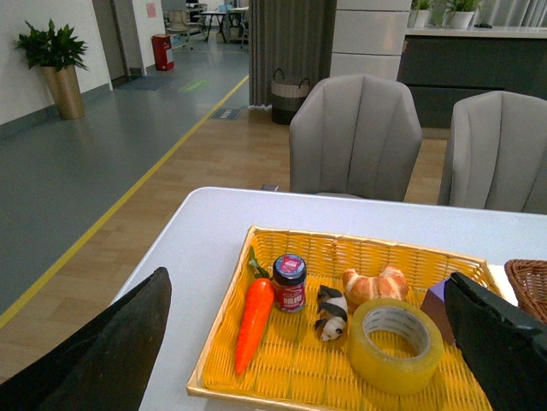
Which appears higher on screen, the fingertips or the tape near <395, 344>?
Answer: The fingertips
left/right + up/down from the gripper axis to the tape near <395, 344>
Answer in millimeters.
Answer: Right by 160 mm and down by 323 mm
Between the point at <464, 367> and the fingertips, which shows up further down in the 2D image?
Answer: The point at <464, 367>
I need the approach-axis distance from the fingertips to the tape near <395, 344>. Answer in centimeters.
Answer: 23.3 cm
